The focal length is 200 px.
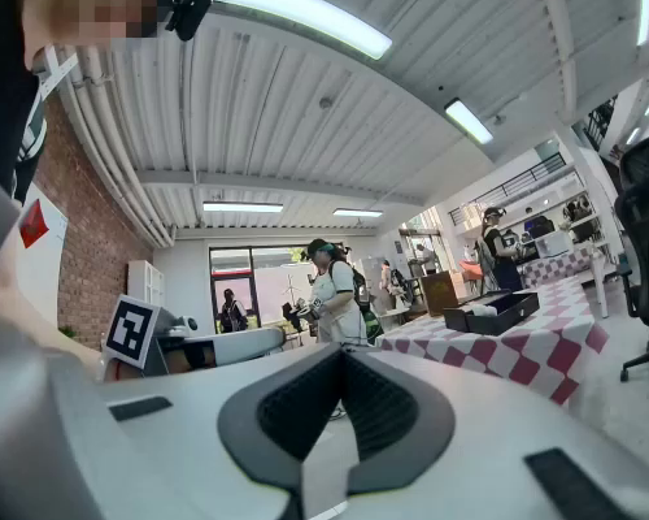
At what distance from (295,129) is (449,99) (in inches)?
77.74

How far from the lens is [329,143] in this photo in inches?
92.10

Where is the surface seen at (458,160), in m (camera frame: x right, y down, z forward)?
(2.510, -1.845, 2.920)

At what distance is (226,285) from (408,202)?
464.9 centimetres

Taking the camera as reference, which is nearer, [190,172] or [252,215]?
[190,172]

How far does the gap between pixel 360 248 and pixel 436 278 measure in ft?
14.437

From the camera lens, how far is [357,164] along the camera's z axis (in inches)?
112.85

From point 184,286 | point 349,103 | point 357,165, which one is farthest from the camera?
point 184,286

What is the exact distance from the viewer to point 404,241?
5.192 meters

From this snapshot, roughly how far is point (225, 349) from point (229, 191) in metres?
3.357

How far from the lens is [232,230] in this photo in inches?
168.20

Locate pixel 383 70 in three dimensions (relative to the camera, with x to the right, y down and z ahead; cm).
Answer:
(54.7, -184.3, 137.2)

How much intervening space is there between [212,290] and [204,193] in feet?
7.480

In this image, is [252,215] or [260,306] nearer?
[252,215]

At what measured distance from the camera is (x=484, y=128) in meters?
1.701

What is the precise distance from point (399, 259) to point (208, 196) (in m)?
4.694

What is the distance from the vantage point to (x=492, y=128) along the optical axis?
2101 millimetres

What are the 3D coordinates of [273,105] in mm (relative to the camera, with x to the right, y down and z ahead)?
(-560, -1571, 1664)

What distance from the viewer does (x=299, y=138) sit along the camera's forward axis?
217.4 cm

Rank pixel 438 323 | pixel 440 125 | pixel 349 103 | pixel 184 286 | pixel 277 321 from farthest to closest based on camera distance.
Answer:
pixel 277 321 > pixel 184 286 > pixel 440 125 > pixel 349 103 > pixel 438 323

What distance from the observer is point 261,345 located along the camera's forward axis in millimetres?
204

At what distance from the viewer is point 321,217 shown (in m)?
4.699

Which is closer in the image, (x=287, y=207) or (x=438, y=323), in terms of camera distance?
(x=438, y=323)
